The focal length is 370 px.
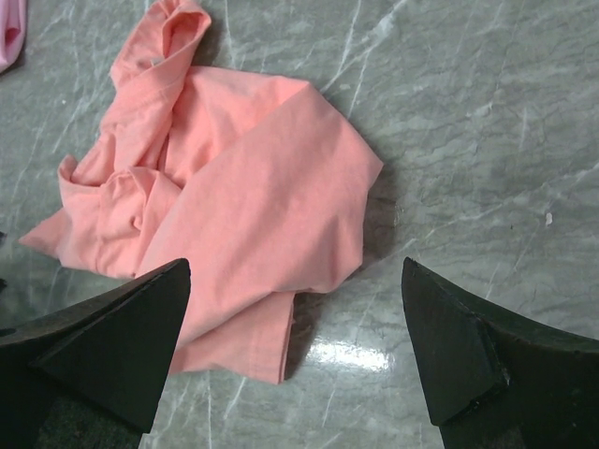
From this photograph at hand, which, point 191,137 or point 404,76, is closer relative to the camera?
point 404,76

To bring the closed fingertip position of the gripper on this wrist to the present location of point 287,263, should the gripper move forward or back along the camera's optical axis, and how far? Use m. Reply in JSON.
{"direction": "forward", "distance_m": 0.076}

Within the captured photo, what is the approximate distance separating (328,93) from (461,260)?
16.7 cm

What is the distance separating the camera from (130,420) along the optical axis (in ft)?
0.330

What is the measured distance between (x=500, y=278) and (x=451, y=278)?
0.030 metres

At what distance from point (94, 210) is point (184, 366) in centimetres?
17.0

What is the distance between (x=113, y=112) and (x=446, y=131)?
299 millimetres

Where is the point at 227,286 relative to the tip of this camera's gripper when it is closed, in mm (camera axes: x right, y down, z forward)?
(-45, 22, 84)

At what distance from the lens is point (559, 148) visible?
22.9 cm

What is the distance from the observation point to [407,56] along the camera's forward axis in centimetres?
27.6

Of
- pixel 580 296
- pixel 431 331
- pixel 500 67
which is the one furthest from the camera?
pixel 500 67

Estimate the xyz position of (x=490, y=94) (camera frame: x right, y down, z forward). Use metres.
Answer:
(0.125, -0.087, 0.248)

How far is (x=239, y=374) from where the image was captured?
0.317 meters

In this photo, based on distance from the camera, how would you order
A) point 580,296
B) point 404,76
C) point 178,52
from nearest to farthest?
point 580,296
point 404,76
point 178,52

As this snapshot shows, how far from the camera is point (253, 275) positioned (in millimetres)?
229

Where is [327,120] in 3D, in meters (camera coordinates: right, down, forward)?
(0.015, -0.075, 0.272)

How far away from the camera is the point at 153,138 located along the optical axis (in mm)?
337

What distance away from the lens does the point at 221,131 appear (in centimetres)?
31.2

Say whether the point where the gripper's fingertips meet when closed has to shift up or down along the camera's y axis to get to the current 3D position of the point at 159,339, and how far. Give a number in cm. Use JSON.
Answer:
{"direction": "down", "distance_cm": 2.0}

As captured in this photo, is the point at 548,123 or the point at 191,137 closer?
the point at 548,123

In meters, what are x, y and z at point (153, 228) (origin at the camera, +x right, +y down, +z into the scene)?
(-0.132, 0.005, 0.314)

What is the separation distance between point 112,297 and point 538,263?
236 mm

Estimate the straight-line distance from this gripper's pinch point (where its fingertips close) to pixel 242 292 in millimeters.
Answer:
89

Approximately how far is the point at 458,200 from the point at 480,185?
1.7 centimetres

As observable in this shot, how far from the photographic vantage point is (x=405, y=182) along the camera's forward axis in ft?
0.880

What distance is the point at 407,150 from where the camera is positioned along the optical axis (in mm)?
270

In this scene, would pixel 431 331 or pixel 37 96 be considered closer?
pixel 431 331
